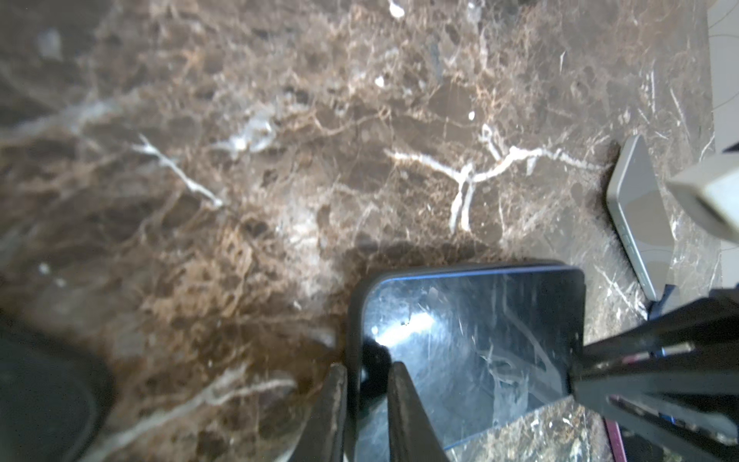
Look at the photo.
Prompt: What's the along-axis gap between the gripper tips and the phone at (635, 203)?
Response: Approx. 0.134 m.

Prompt: Give the lateral move that would center the gripper on the phone at (635, 203).
Response: Right by 0.222 m.

Prompt: State the up/down offset of the phone at (635, 203) from the gripper's pointing line in the tool frame.
Response: Up by 0.012 m.

